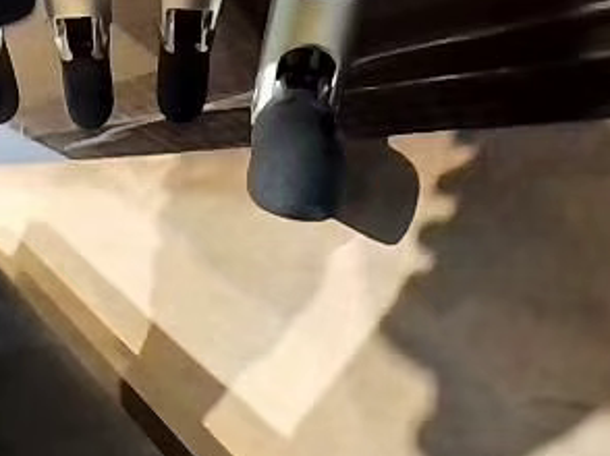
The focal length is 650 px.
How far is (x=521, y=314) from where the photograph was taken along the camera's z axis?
12.6 centimetres

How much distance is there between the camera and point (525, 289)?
0.417 ft

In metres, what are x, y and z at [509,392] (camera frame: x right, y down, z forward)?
(0.033, 0.028, 0.124)

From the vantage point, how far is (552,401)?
0.120 meters

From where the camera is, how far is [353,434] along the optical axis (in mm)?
138

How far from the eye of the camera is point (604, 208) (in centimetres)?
12.3

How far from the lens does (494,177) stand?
136mm

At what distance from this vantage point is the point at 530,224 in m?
0.130

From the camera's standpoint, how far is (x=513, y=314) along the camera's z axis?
0.127 m

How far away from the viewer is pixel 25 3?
58 millimetres
